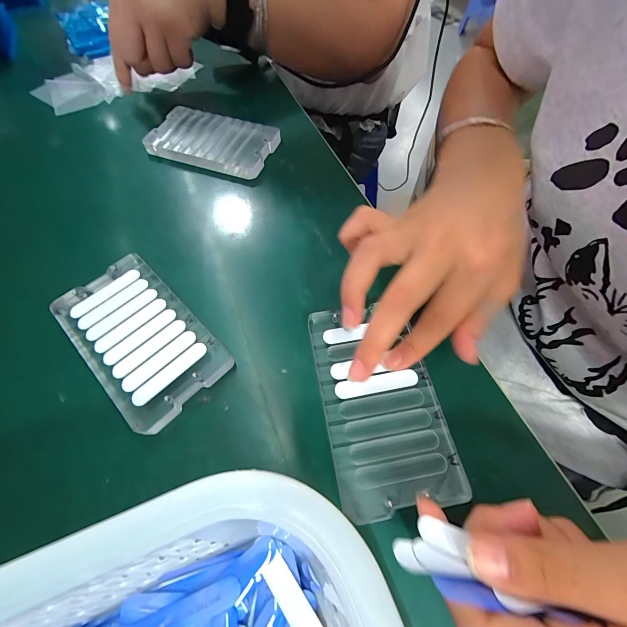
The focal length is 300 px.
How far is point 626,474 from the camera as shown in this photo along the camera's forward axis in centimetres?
24.8

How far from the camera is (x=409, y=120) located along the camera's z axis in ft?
4.744

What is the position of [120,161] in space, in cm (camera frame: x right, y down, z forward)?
(-19.7, -15.5, 30.2)

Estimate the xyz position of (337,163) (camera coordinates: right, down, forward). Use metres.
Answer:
(0.024, -0.150, 0.296)

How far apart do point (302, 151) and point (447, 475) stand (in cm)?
30.6

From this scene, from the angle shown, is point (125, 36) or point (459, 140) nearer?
point (459, 140)

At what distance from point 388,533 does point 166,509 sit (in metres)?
0.112

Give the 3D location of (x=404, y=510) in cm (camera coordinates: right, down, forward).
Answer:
(4.7, 10.2, 15.3)

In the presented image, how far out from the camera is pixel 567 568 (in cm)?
10.1

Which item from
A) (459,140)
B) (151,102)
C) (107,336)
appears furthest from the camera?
(151,102)

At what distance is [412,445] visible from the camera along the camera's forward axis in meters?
0.167

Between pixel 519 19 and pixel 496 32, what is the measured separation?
0.020 metres

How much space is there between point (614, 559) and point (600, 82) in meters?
0.222

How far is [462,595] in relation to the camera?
0.103 m

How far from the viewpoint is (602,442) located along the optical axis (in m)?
0.247

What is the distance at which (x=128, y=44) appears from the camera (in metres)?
0.285

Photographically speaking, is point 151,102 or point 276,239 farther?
point 151,102

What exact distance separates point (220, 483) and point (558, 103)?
0.865ft

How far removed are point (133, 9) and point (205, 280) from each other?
10.58 inches

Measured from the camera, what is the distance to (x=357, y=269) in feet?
0.521

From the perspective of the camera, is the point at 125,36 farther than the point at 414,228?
Yes

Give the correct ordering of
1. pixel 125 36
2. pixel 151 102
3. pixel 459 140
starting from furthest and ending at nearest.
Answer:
1. pixel 151 102
2. pixel 125 36
3. pixel 459 140

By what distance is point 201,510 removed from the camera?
3.65 inches
